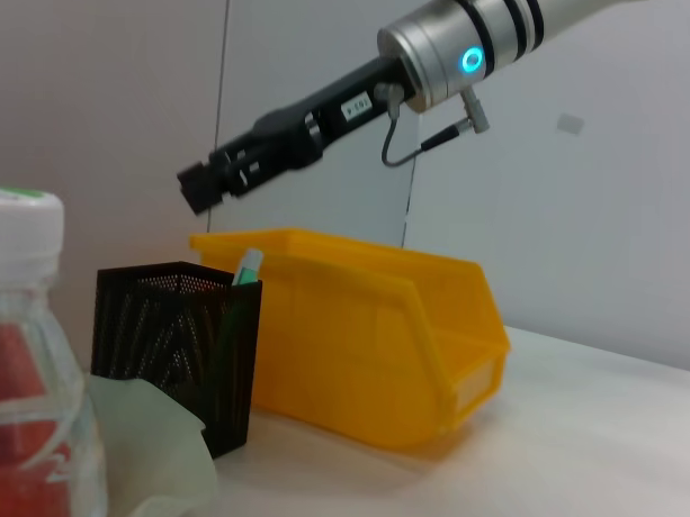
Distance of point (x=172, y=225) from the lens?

~58.8 centimetres

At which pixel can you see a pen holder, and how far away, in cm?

(x=178, y=350), 38.5 centimetres

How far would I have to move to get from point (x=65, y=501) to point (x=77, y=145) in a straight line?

~38.7 centimetres

